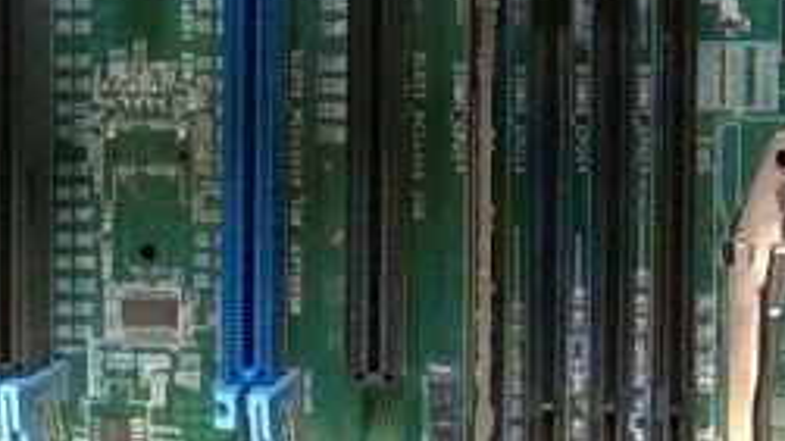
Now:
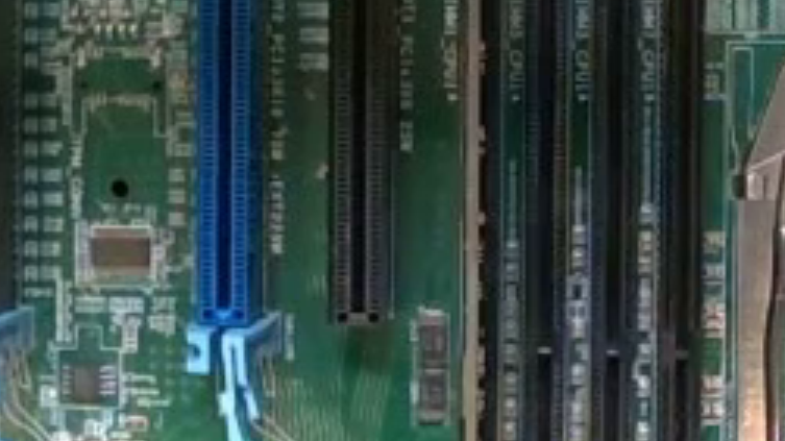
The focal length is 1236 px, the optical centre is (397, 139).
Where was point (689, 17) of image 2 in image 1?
[681, 95]
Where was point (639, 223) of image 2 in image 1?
[635, 287]
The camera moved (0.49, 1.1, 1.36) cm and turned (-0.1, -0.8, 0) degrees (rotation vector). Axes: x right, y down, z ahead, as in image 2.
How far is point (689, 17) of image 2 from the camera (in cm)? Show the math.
Match in image 1: (681, 95)
Lens distortion: small
Corrected for the turn = (681, 95) rotated by (0.1, 0.8, 0) degrees = (699, 93)
Shift in y = 93 - 17 = 76 px
Pixels from centre = 93 - 139 = -46 px
Depth = (focal length · move down - pixels from centre · move ahead) / shift = (1236 · 1.1 - (-46) · 1.36) / 76 = (1359.6 - (-62.56)) / 76 = 1422.16 / 76 = 18.7 cm
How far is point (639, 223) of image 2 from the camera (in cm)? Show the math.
Match in image 1: (635, 287)
Lens distortion: small
Corrected for the turn = (635, 287) rotated by (0.1, 0.8, 0) degrees = (653, 285)
Shift in y = 285 - 223 = 62 px
Pixels from centre = 285 - 139 = 146 px
Depth = (focal length · move down - pixels from centre · move ahead) / shift = (1236 · 1.1 - 146 · 1.36) / 62 = (1359.6 - 198.56) / 62 = 1161.04 / 62 = 18.7 cm
